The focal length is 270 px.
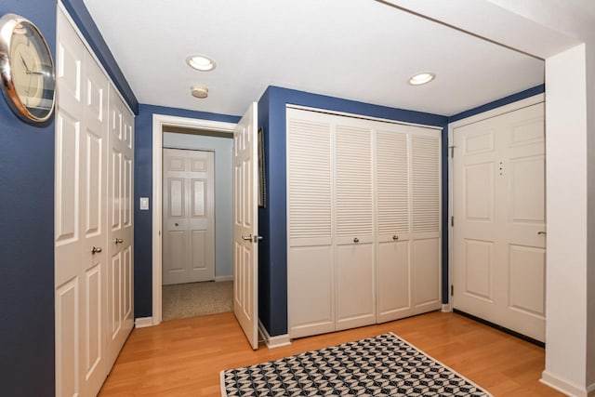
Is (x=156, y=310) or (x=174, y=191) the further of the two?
(x=174, y=191)

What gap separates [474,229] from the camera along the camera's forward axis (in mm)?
2793

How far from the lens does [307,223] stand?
2.42 metres

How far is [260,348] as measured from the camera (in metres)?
2.26

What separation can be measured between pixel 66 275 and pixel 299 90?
2.04 metres

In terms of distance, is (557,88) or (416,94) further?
(416,94)

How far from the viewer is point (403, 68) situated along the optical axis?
1.99 metres

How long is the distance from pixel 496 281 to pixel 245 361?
2408 millimetres

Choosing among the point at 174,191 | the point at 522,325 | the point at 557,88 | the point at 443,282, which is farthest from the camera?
the point at 174,191

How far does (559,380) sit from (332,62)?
2.54 meters

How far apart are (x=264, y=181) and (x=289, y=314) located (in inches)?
46.3

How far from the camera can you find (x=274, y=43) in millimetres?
1669

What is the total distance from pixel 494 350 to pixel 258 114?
2861mm

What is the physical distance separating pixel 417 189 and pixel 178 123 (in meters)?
2.60

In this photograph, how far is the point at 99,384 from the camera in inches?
66.3

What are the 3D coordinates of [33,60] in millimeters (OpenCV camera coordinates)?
(-888, -463, 910)

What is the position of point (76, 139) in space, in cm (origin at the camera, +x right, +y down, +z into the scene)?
(-112, -30, 137)

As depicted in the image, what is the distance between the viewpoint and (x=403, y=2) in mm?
1189

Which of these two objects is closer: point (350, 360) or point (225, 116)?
point (350, 360)

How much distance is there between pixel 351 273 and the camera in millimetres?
2582

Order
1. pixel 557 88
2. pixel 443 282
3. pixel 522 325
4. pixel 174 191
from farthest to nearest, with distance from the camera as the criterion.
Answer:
pixel 174 191 > pixel 443 282 > pixel 522 325 > pixel 557 88

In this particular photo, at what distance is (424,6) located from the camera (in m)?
1.21

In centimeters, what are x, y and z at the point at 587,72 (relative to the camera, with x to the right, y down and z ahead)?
(170, -74, 159)
